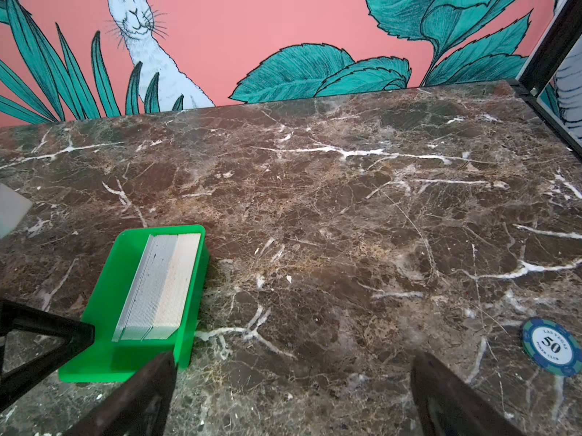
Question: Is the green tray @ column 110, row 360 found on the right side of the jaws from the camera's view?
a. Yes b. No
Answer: b. No

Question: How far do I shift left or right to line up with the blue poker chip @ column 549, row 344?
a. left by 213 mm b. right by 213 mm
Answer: b. right by 213 mm

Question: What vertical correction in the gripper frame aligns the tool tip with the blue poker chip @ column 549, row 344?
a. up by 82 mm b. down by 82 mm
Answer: b. down by 82 mm

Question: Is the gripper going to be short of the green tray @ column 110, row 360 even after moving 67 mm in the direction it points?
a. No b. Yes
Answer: b. Yes

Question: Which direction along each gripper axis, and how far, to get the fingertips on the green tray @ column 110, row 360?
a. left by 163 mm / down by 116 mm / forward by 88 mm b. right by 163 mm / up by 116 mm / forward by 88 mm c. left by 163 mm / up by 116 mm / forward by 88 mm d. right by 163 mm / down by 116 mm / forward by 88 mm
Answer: a. left by 163 mm / down by 116 mm / forward by 88 mm

